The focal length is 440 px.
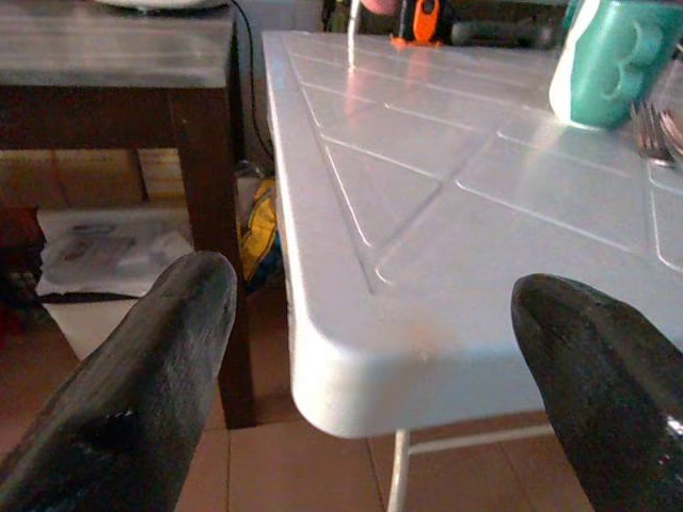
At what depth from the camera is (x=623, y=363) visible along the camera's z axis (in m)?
0.067

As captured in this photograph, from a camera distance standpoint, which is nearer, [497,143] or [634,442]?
[634,442]

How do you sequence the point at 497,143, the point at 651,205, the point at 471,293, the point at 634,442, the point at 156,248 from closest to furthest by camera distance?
the point at 634,442, the point at 471,293, the point at 651,205, the point at 497,143, the point at 156,248

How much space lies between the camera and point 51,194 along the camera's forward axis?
0.958 metres

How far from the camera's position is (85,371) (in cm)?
6.2

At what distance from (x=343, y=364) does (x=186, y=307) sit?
0.080m

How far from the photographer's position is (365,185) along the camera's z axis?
24.8 centimetres

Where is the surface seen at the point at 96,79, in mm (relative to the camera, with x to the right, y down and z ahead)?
(-252, -176, 430)

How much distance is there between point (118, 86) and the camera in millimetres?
439

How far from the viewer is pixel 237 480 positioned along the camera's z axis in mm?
809

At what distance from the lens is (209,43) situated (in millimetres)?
561

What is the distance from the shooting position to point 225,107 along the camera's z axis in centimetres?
47.9

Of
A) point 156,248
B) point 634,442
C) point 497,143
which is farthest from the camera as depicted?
point 156,248

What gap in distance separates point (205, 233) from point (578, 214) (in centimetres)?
47.9

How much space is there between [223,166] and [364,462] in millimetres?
635

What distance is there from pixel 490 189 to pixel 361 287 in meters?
0.126

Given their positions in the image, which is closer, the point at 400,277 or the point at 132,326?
the point at 132,326

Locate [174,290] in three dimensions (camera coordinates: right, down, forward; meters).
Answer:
(-0.032, 0.007, 0.079)

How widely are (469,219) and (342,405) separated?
0.121m

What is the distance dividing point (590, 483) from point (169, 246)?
949 millimetres

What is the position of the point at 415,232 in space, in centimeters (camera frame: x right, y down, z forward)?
(3.3, -1.1, 21.0)

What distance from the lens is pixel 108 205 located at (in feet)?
3.259

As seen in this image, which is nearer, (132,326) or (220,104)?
(132,326)
